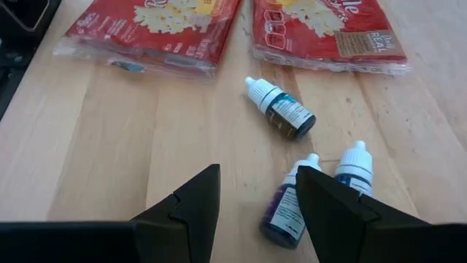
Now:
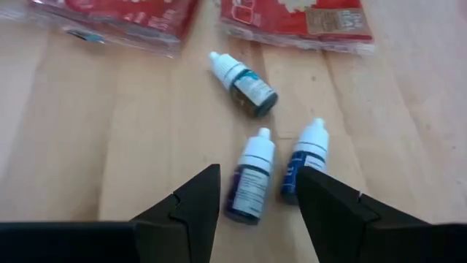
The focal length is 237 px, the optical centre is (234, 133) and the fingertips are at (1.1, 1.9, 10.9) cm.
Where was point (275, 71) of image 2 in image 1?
[309, 93]
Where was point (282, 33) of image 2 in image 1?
[314, 57]
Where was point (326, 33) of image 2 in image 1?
[357, 55]
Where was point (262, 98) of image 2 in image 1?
[301, 121]
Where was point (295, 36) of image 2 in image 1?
[326, 59]
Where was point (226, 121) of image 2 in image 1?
[264, 144]
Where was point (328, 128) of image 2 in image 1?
[370, 150]
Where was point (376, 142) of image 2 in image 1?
[421, 164]
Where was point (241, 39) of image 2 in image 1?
[274, 63]
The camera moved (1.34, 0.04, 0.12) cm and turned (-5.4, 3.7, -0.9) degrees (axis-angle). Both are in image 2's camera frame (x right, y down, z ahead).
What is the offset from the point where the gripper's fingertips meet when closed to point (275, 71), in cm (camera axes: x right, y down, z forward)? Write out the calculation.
Same point in image 1: (309, 93)
Lens distortion: small
Without the rotation = (309, 93) rotated by (5.4, -3.7, 0.9) degrees = (295, 72)
Disparity in x = 295 - 275 = 20 px
Pixels from centre = 295 - 234 = 61 px
Depth = (focal length · move right - pixels from centre · move ahead) / disparity = (237 · 1.34 - 61 · 0.12) / 20 = (317.58 - 7.32) / 20 = 310.26 / 20 = 15.5 cm
Right of the camera = (x - centre x) · depth / focal length = (275 - 234) · 15.5 / 237 = 2.7 cm
Down from the camera = (y - centre y) · depth / focal length = (71 - 133) · 15.5 / 237 = -4.1 cm
From the fingertips = (right, down, depth) - fingertips = (2.7, -4.1, 15.5) - (1.1, 1.9, 10.9) = (1.6, -6.0, 4.6) cm
Is that point where the fingertips would close? no
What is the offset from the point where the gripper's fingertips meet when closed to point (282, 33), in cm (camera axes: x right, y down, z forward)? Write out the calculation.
Same point in image 1: (314, 57)
Lens distortion: small
Without the rotation = (314, 57) rotated by (5.4, -3.7, 0.9) degrees = (301, 35)
Disparity in x = 301 - 282 = 19 px
Pixels from centre = 301 - 234 = 67 px
Depth = (focal length · move right - pixels from centre · move ahead) / disparity = (237 · 1.34 - 67 · 0.12) / 19 = (317.58 - 8.04) / 19 = 309.54 / 19 = 16.3 cm
Right of the camera = (x - centre x) · depth / focal length = (282 - 234) · 16.3 / 237 = 3.3 cm
Down from the camera = (y - centre y) · depth / focal length = (33 - 133) · 16.3 / 237 = -6.9 cm
From the fingertips = (right, down, depth) - fingertips = (3.3, -6.9, 16.3) - (1.1, 1.9, 10.9) = (2.2, -8.8, 5.4) cm
Is that point where the fingertips would close? no
